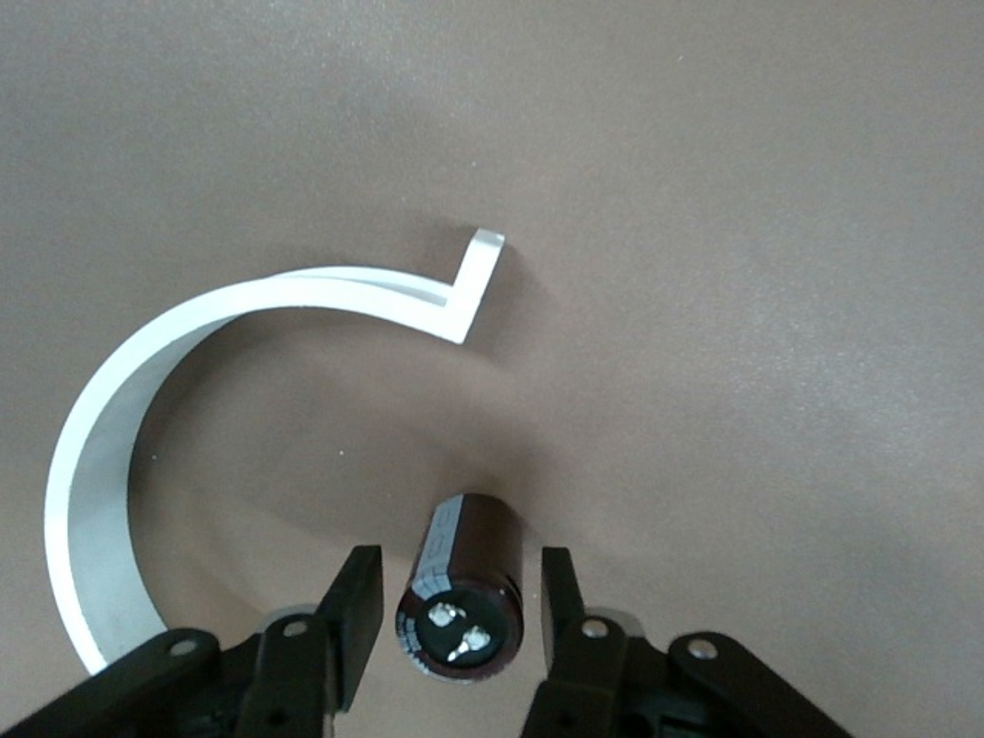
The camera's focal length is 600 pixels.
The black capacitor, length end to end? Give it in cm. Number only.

5.0

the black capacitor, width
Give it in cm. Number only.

2.6

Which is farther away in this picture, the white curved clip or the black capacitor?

white curved clip

